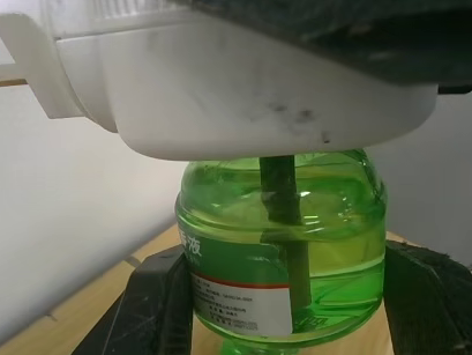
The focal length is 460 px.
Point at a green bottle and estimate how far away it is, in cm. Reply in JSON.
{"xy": [285, 233], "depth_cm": 7.5}
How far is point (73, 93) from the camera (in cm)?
6.5
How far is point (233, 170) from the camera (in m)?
0.080
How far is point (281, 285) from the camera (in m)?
0.077
